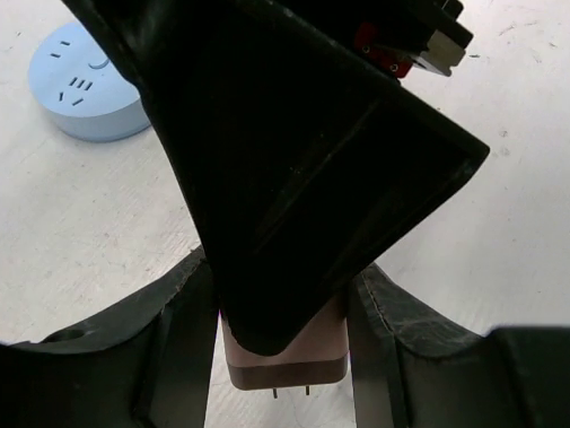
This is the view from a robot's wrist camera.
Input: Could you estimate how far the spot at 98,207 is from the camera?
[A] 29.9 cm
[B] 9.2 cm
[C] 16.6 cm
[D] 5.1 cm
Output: [A] 29.9 cm
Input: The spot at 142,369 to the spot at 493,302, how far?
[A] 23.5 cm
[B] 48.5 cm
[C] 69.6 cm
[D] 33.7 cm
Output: [A] 23.5 cm
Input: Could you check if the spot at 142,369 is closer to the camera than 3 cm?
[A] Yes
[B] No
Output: [B] No
